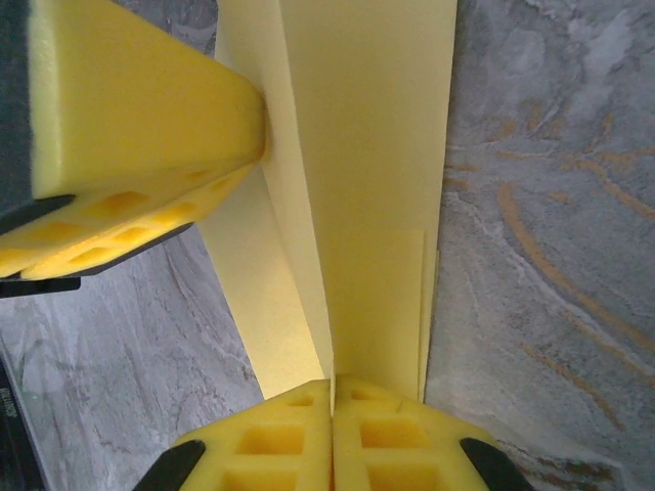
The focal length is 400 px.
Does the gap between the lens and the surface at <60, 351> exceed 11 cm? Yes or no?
yes

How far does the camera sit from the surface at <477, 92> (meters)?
0.079 m

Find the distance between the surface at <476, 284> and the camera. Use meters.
0.078 m

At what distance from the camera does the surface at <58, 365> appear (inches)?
10.4 in

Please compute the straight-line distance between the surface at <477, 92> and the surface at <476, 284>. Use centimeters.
3.8 cm

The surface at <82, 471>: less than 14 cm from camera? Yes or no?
no

